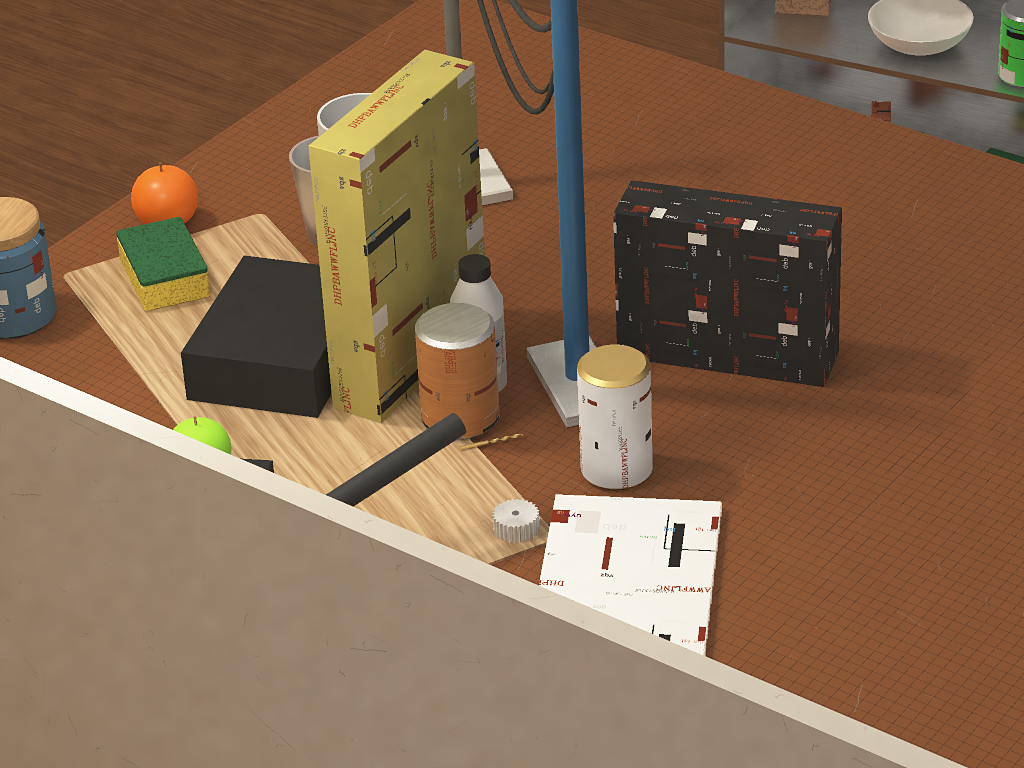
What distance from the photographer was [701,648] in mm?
2616

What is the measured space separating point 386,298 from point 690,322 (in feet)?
0.981

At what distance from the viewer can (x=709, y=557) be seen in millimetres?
2716

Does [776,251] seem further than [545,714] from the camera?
Yes

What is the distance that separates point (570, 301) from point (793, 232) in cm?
21.7

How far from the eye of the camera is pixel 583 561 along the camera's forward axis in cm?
271.9

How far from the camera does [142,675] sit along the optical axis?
2323 millimetres

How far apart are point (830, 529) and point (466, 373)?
36.5 cm

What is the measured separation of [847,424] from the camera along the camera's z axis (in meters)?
2.886

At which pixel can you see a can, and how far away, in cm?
[458,367], 283.6 cm

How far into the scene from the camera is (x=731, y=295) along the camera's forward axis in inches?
114.48

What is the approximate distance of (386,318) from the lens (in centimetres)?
286.7

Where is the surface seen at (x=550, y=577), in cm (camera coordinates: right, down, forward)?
(3.4, 16.9, 270.2)

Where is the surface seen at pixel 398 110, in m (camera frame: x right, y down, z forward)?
(-0.103, -0.249, 2.813)

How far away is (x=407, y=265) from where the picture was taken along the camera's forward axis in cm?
287.5

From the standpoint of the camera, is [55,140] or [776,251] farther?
[55,140]

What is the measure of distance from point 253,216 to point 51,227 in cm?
180.8

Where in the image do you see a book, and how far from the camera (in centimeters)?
[637,561], 271.5 centimeters
